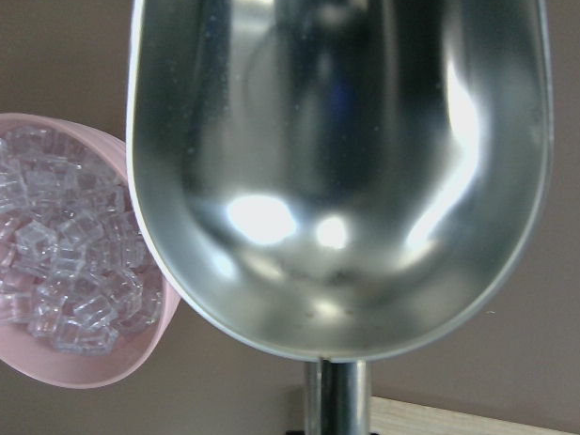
(1) Can you tell how far the surface at (167, 47) is from the camera? (Unit: cm)
Solution: 11.7 cm
(2) What's the camera depth reading for the surface at (339, 24)? (Unit: cm)
Solution: 11.6 cm
(3) how far apart the surface at (167, 47) and the surface at (339, 24)
(Unit: cm)
Solution: 4.6 cm
